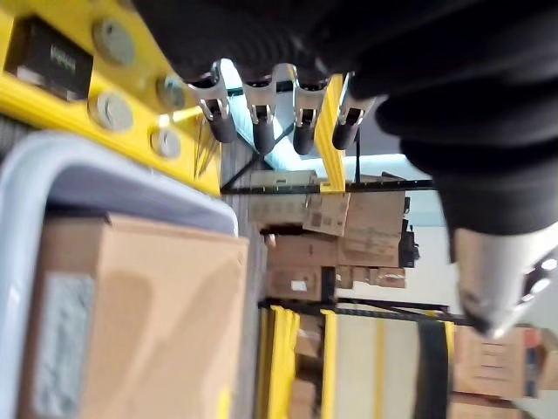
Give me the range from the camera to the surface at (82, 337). Close to 20.8 centimetres.
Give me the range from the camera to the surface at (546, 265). Close to 11.1 centimetres.
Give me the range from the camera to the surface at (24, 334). Close to 19.7 centimetres.
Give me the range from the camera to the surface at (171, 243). Close to 27.7 centimetres.
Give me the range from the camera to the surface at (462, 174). Close to 7.5 centimetres.
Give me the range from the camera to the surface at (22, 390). Close to 19.2 centimetres.
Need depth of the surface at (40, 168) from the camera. Roughly 20.6 centimetres.
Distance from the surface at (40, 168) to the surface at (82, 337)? Roughly 13.2 centimetres.
